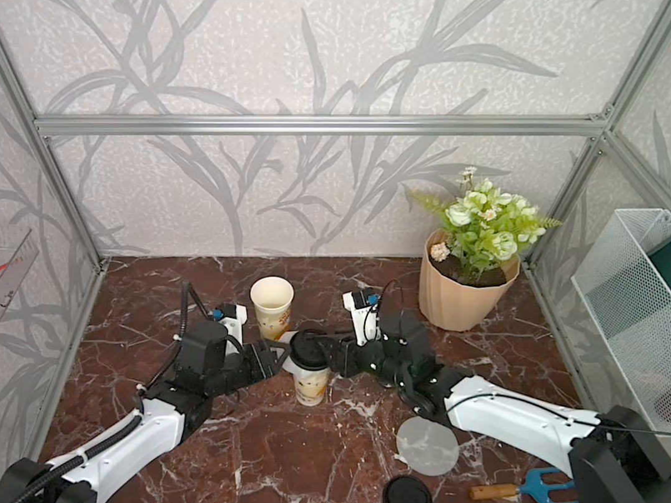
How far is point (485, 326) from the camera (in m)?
1.09
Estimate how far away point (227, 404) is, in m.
0.96
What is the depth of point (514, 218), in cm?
88.0
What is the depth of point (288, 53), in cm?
87.5
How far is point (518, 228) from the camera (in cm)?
87.8
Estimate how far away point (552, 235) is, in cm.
116.5
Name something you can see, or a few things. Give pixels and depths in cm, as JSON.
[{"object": "pink ribbed flower pot", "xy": [452, 297], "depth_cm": 97.2}, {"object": "green white artificial flowers", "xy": [487, 226], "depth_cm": 85.7}]
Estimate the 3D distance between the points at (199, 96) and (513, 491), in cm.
96.8
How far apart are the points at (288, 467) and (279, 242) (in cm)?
59.4
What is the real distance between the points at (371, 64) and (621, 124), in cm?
52.8
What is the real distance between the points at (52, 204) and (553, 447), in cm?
109.0
